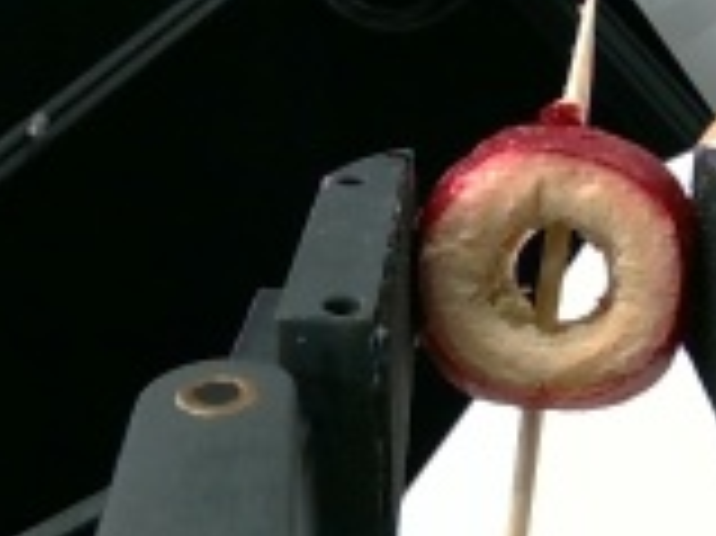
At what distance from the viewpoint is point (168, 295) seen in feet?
4.036

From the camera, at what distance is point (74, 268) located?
1.189 m

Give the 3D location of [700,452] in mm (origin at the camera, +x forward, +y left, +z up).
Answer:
(309, -110, -59)

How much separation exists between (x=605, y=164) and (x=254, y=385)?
0.044 m

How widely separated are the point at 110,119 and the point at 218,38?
18.5cm

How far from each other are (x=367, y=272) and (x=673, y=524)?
0.788 ft

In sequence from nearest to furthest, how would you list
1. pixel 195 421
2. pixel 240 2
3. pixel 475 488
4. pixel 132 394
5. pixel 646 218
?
1. pixel 195 421
2. pixel 646 218
3. pixel 475 488
4. pixel 132 394
5. pixel 240 2

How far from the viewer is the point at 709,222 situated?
9.7 cm

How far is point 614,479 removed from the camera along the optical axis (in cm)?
34.2

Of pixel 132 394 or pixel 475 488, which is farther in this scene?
pixel 132 394

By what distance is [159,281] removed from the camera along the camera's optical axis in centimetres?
122.9

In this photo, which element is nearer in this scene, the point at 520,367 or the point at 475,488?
the point at 520,367

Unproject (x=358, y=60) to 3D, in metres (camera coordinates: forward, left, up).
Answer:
(1.384, -0.003, 0.295)

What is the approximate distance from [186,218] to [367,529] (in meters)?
1.193

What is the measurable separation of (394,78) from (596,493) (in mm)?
1114

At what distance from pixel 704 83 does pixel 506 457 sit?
139.4 cm

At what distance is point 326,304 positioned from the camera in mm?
79

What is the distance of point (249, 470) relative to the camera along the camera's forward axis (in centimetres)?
6.5

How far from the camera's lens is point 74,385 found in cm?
117.5

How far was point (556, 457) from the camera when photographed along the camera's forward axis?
39.6cm

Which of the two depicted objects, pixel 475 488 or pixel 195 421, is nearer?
pixel 195 421

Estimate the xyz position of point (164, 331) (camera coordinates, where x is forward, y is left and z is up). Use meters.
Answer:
(1.223, 0.227, -0.073)

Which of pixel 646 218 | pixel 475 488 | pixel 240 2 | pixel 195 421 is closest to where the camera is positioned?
pixel 195 421
